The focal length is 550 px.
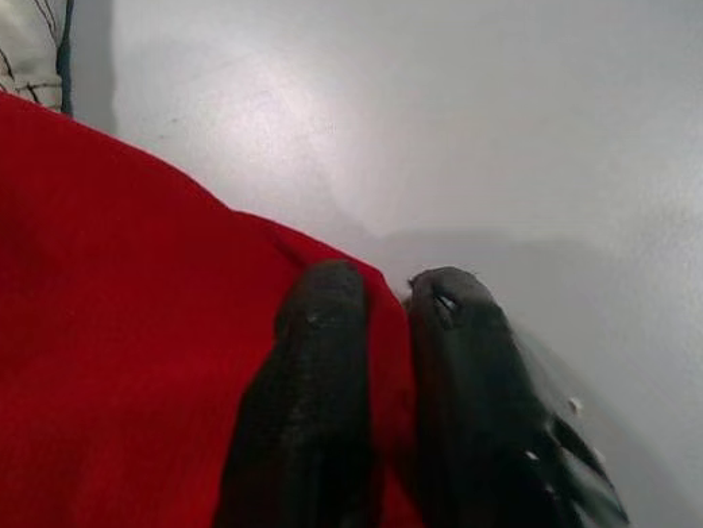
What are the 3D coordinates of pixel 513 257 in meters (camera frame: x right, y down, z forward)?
(0.032, -0.001, 0.110)

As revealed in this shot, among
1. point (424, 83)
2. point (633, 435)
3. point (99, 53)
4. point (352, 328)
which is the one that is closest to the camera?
point (352, 328)

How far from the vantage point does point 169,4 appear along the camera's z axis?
6.86 inches

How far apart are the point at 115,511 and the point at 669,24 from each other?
135 mm

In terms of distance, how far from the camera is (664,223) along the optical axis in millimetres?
102

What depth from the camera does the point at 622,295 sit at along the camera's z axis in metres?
0.102

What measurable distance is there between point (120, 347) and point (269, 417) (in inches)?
1.91

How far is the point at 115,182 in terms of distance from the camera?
0.380 feet

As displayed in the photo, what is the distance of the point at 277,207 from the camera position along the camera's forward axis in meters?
0.131

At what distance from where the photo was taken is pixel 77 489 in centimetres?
8.6

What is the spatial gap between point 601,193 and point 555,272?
0.018 m

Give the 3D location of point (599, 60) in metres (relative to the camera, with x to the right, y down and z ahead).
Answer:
(0.052, -0.043, 0.114)

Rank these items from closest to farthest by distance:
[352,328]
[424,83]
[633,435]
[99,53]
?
[352,328]
[633,435]
[424,83]
[99,53]

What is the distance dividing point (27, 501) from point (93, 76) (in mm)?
144

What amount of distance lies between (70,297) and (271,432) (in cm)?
6.3

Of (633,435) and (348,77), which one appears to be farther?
(348,77)

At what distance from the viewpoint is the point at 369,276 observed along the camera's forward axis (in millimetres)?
107

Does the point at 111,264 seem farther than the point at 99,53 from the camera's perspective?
No

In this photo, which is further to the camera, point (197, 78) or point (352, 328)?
point (197, 78)

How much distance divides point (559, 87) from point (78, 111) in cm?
15.1

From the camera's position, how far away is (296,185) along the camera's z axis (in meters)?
0.132

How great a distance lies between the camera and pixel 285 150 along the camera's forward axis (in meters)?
0.137

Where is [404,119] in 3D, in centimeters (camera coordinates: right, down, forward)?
(1.2, -3.4, 12.8)
